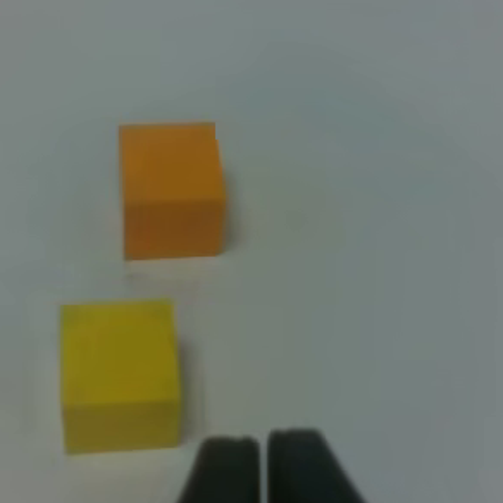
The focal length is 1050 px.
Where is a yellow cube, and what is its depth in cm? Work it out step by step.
Location: (121, 372)
Opposite edges: (116, 302), (123, 450)
Size in pixels = √((123 − 116)² + (450 − 302)²) = 148 px
True size ≈ 5.3 cm
Distance = focal length × true size ÷ size in pixels = 1050 × 5.3 ÷ 148 = 37.6 cm
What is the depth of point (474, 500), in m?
0.38
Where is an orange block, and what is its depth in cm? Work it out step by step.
Location: (171, 169)
Opposite edges: (170, 125), (176, 258)
Size in pixels = √((176 − 170)² + (258 − 125)²) = 133 px
True size ≈ 5.5 cm
Distance = focal length × true size ÷ size in pixels = 1050 × 5.5 ÷ 133 = 43.4 cm
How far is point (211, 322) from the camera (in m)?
0.42
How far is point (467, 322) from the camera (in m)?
0.43
